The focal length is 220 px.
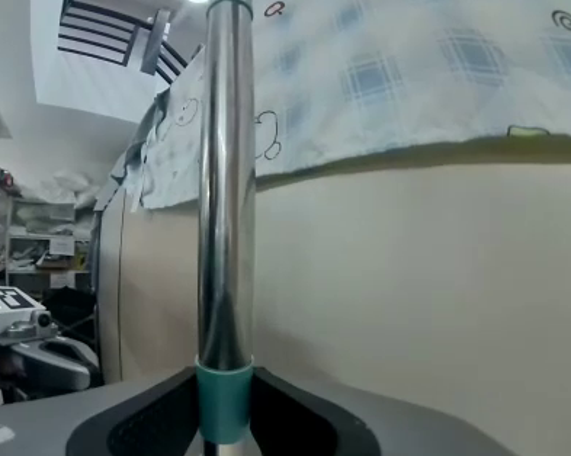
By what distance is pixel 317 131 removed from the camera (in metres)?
0.19

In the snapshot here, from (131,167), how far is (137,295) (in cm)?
46.3

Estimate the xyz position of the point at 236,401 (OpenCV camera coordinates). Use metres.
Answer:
(-0.019, 0.081, 0.082)

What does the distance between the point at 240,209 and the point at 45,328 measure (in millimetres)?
299

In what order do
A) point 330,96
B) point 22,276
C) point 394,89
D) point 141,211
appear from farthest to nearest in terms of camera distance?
point 22,276, point 141,211, point 330,96, point 394,89

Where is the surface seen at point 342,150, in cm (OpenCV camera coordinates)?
(4.5, -6.0, 17.3)

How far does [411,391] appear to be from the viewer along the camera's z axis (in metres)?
0.13

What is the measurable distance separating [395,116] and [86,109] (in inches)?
91.18

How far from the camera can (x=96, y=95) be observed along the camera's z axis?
54.72 inches

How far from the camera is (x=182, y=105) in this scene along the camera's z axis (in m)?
0.43

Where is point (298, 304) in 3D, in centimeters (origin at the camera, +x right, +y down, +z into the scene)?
(1.4, 6.9, 19.7)

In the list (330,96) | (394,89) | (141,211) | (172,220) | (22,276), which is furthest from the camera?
(22,276)

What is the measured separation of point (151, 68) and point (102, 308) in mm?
2392

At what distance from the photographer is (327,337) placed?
0.573 feet

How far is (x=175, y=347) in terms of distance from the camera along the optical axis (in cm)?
36.9

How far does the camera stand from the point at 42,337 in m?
0.14

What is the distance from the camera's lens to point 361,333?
0.521 ft

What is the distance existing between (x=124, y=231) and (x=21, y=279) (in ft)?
7.98

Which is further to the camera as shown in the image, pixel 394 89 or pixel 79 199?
pixel 79 199

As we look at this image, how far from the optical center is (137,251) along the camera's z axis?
1.934 feet

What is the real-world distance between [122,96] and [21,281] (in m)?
2.42

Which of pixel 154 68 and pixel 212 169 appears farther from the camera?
pixel 154 68

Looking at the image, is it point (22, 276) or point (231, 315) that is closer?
point (231, 315)
